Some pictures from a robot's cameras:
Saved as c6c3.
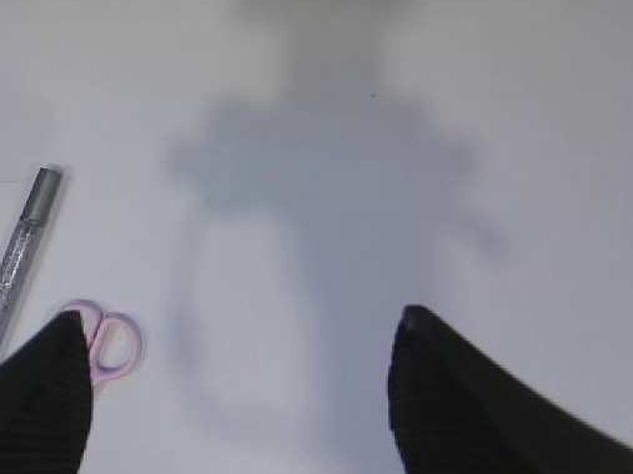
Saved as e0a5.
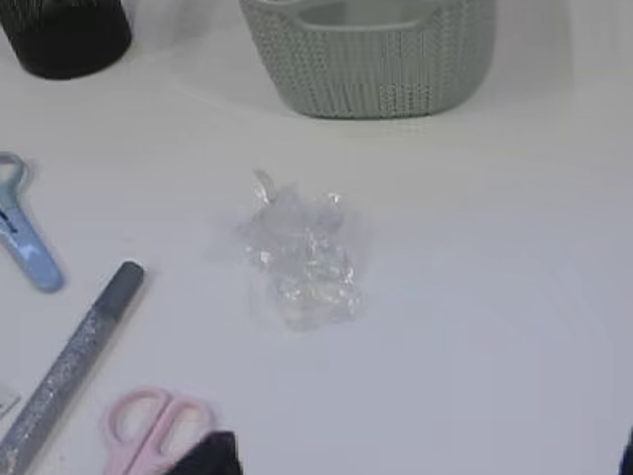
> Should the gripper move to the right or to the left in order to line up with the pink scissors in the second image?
Left
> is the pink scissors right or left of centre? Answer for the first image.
Left
